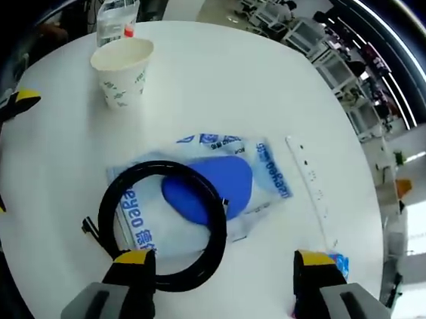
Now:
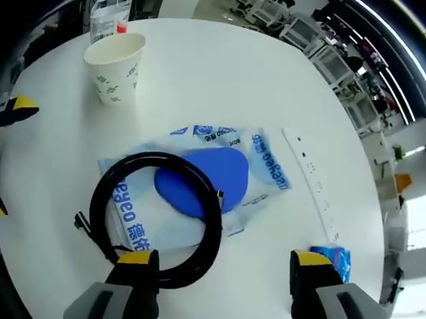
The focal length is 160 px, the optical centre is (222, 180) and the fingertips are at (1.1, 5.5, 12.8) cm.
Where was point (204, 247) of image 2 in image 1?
[209, 252]
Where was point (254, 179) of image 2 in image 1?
[257, 188]
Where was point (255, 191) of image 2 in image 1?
[258, 200]
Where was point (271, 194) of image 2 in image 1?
[273, 203]
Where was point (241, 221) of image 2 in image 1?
[244, 228]
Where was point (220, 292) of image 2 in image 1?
[223, 295]
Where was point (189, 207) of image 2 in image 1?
[196, 214]
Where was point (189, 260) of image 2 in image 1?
[195, 265]
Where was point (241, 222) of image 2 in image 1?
[244, 229]
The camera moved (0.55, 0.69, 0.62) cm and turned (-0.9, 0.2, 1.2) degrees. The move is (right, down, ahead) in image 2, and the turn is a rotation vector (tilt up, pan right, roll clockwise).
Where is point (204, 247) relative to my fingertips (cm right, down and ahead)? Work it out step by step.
In image 1: (209, 252)
Lens distortion: small
Without the rotation = (209, 252) rotated by (0.9, -0.2, -1.2) degrees = (210, 249)
Shift in x = 210 - 204 = 6 px, too small to triangulate
Depth ≈ 15.2 cm
Right of the camera ≈ -1.9 cm
Down from the camera ≈ 6.8 cm
From the fingertips = (right, down, depth) - fingertips = (-1.9, 6.8, 15.2) - (1.1, 5.5, 12.8) = (-3.0, 1.3, 2.4) cm
Would the fingertips close on that exact spot? no
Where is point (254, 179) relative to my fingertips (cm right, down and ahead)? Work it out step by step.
In image 1: (257, 188)
Lens distortion: small
Without the rotation = (257, 188) rotated by (0.9, -0.2, -1.2) degrees = (257, 185)
Shift in y = 185 - 179 = 6 px, too small to triangulate
Depth ≈ 20.1 cm
Right of the camera = (x - centre x) * depth / focal length = (254 - 222) * 20.1 / 160 = 4.0 cm
Down from the camera = (y - centre y) * depth / focal length = (179 - 180) * 20.1 / 160 = -0.1 cm
From the fingertips = (right, down, depth) - fingertips = (4.0, -0.1, 20.1) - (1.1, 5.5, 12.8) = (2.9, -5.6, 7.3) cm
Would the fingertips close on that exact spot? no
